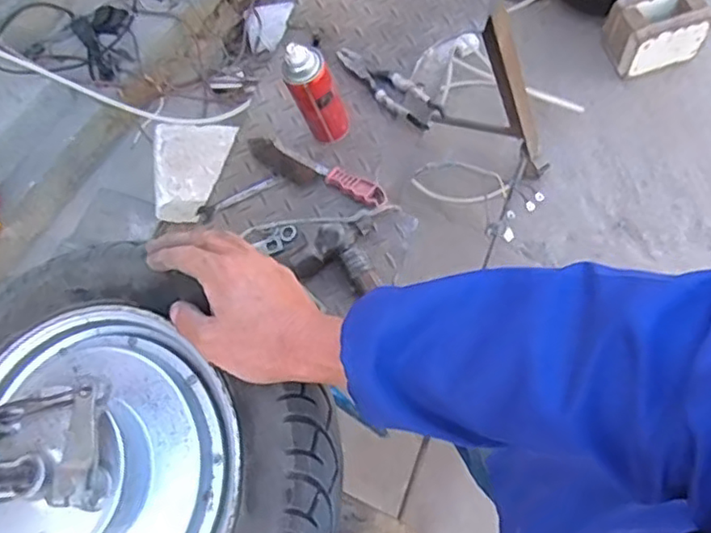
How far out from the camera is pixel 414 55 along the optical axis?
1010 millimetres

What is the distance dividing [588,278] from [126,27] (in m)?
1.76

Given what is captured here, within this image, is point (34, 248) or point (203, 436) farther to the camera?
point (34, 248)

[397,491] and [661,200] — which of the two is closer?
[397,491]

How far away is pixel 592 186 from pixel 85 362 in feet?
4.85

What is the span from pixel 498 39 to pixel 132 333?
928mm

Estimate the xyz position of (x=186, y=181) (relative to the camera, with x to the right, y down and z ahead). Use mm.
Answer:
(-405, -204, 1552)

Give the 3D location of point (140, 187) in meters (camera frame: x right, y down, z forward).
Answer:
(-0.581, -0.213, 1.759)

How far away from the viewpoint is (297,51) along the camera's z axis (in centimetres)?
82.5

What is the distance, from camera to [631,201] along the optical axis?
169.8 cm

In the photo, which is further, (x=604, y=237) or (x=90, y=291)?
(x=604, y=237)

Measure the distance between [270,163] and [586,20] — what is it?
4.334 ft

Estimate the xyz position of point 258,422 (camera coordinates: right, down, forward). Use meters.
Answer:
(-0.072, 0.116, 0.483)

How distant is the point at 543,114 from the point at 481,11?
85.4 centimetres

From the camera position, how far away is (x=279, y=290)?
47.8 centimetres

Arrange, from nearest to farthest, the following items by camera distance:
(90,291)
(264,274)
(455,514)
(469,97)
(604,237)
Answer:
(264,274), (90,291), (455,514), (604,237), (469,97)

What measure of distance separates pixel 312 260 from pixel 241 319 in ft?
1.39

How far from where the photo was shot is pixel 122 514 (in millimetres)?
477

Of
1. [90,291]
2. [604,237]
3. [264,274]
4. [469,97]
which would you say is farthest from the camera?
[469,97]

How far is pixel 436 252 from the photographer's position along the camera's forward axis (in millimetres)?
1767

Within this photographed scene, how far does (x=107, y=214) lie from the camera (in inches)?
68.98

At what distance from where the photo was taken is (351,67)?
100.9cm

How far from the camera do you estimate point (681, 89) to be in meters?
1.84
